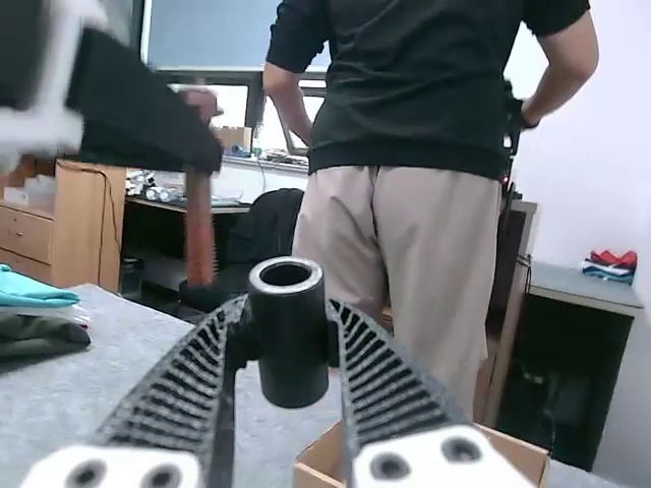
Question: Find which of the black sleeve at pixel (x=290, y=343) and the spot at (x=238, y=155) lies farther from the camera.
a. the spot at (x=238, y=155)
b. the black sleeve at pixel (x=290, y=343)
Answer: a

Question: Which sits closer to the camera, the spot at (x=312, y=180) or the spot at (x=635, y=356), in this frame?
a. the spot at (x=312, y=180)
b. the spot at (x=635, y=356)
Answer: a

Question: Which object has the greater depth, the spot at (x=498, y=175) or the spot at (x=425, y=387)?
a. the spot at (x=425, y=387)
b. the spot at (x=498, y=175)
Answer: b

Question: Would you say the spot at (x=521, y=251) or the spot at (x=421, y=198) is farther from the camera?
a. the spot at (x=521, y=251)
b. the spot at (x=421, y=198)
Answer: a

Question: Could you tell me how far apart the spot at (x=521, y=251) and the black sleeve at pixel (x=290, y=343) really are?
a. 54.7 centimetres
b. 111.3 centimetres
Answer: b

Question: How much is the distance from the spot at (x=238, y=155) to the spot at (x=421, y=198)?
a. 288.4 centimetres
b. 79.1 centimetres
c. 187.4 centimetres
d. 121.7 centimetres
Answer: c

